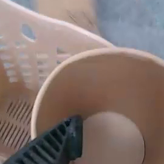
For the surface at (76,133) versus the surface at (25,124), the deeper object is the surface at (25,124).
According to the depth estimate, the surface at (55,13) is 34 cm from the camera.
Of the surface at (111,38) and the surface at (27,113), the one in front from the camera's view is the surface at (27,113).
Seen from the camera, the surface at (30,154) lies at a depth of 10 cm.
